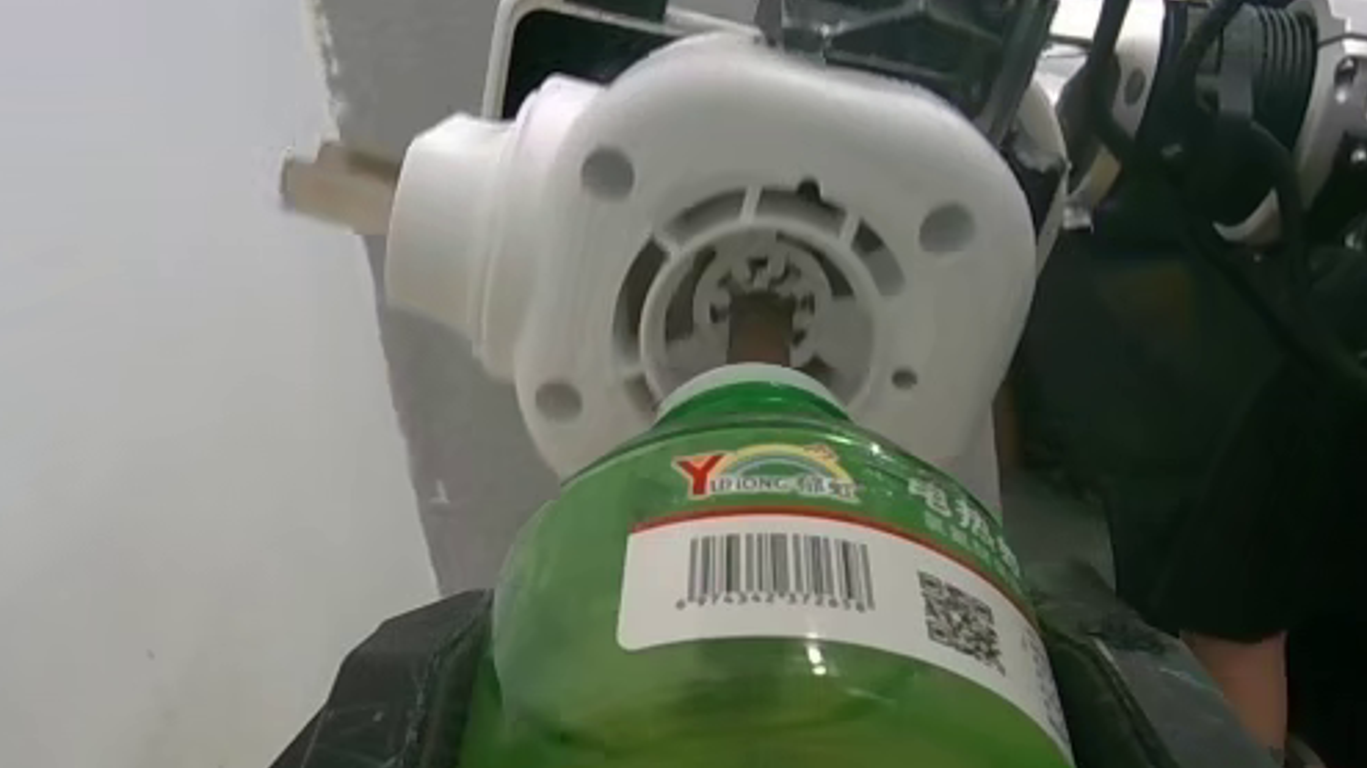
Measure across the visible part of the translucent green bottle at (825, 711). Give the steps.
Physical span ≈ 3.8 cm
Opposite edges: (493, 642), (1069, 762)
Span in pixels = √((1069 - 493)² + (762 - 642)²) = 588 px
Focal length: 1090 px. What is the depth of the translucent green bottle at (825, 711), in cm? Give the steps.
Depth = focal length × physical span / span in pixels = 1090 × 3.8 / 588 = 7.0 cm
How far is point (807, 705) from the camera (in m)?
0.062
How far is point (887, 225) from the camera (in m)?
0.119
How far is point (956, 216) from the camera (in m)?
0.121
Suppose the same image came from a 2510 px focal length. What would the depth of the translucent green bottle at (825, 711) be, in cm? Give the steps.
Depth = focal length × physical span / span in pixels = 2510 × 3.8 / 588 = 16.2 cm
